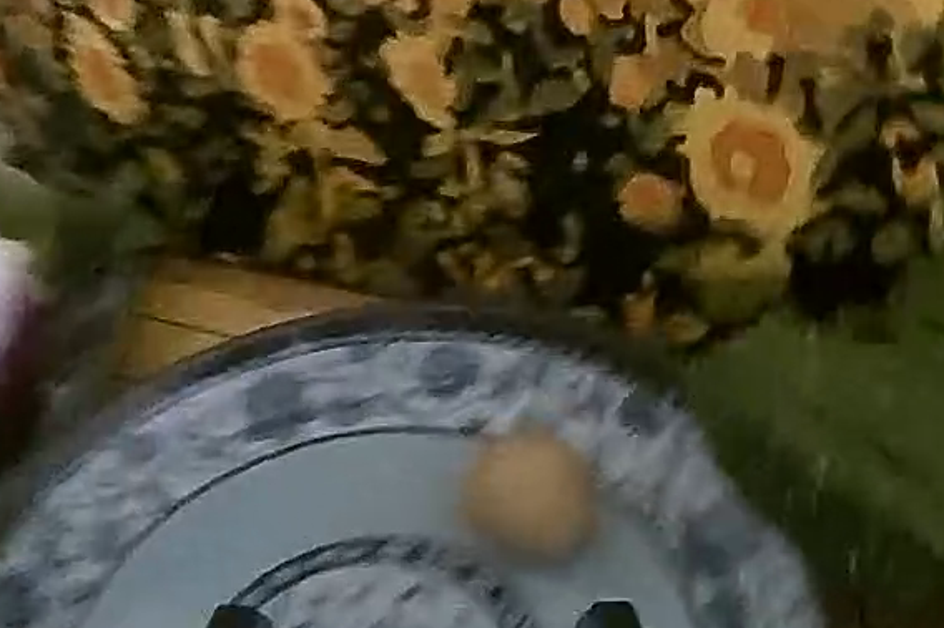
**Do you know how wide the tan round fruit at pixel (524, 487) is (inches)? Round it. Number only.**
1

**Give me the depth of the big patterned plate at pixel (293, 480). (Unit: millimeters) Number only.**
216

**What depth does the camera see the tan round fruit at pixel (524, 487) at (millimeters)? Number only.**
184

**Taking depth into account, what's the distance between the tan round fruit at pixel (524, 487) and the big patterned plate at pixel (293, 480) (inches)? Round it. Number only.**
2

